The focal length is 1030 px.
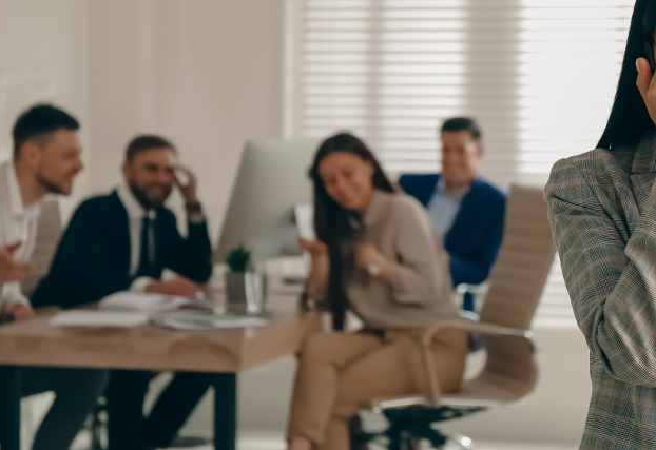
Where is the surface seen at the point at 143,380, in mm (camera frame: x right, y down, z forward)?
(-695, 590, 3995)

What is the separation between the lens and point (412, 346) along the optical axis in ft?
11.0

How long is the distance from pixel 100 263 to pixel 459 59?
2.14m

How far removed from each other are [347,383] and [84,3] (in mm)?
2779

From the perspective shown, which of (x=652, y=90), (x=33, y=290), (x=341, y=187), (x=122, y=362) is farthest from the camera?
(x=33, y=290)

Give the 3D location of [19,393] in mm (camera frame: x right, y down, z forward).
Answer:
(-858, 469, 2967)

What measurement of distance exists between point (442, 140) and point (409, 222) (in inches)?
41.8

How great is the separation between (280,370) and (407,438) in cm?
105

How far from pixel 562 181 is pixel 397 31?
164 inches

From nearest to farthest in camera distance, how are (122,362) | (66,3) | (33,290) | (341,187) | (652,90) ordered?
1. (652,90)
2. (122,362)
3. (341,187)
4. (33,290)
5. (66,3)

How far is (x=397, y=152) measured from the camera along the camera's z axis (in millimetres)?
5180

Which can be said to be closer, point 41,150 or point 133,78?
point 41,150

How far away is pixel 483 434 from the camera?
5.02 m

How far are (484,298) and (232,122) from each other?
6.37 ft

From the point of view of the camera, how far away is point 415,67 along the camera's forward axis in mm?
5152

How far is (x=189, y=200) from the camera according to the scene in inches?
159

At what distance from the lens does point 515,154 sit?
503cm

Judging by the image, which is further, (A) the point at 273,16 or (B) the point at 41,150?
(A) the point at 273,16

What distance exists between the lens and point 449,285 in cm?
360

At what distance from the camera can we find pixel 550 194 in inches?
43.5

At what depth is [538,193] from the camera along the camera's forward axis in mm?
3449

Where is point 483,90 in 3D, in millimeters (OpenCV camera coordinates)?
(774, -672, 5072)

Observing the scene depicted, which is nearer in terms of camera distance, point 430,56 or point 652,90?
point 652,90
